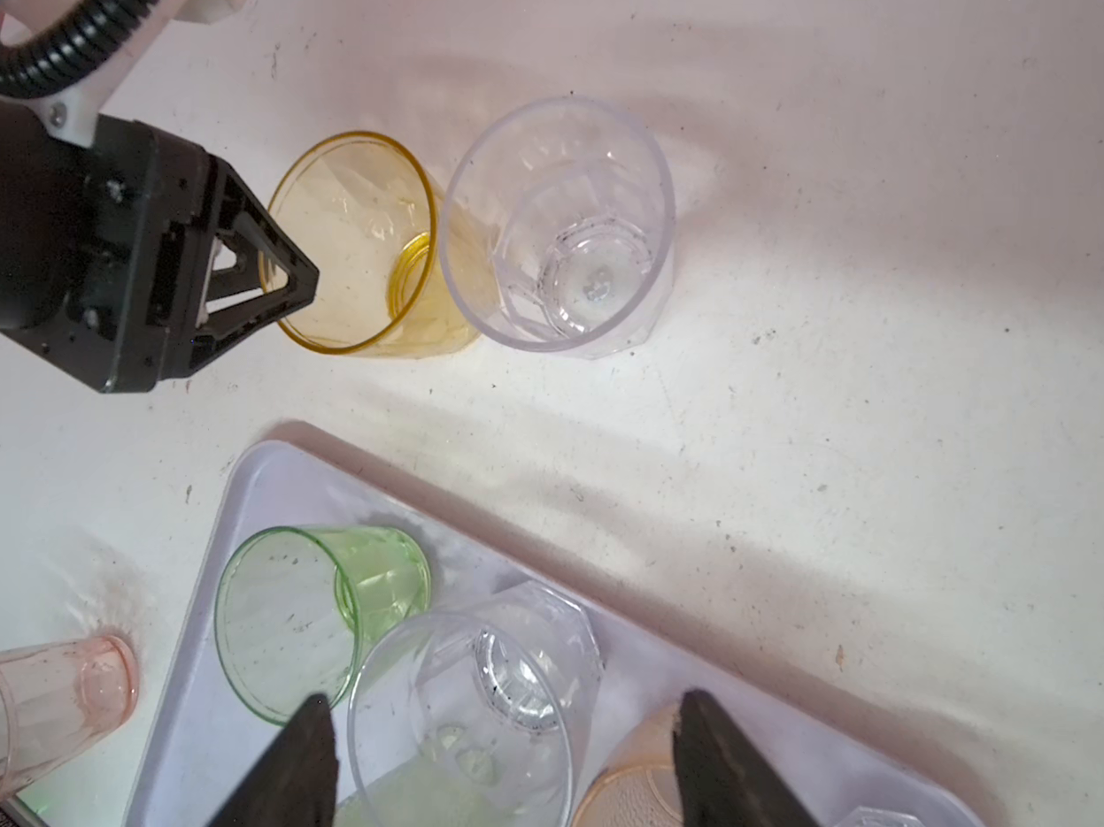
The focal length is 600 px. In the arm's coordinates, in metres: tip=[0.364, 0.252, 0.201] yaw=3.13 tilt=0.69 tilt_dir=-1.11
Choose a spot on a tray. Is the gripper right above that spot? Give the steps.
Tray: at (208, 744)
Spot straight below the gripper: (652, 568)
Gap right in the picture ≈ -0.254 m
Gap up in the picture ≈ -0.108 m
Picture right, in the arm's axes = (cos(yaw), sin(yaw)) = (cos(3.13), sin(3.13)) = (-1.000, 0.012)
Picture up, in the arm's axes = (-sin(yaw), cos(yaw)) = (-0.012, -1.000)
Move = gap right × picture right + gap up × picture up = -0.254 × (-1.000, 0.012) + (-0.108) × (-0.012, -1.000) = (0.255, 0.105) m
Target = tip + move = (0.364, 0.252) + (0.255, 0.105) = (0.619, 0.357) m
Length of the move = √(0.255² + 0.105²) = 0.276 m
Lined up (within 0.02 m)? 0.276 ≥ 0.02, so no
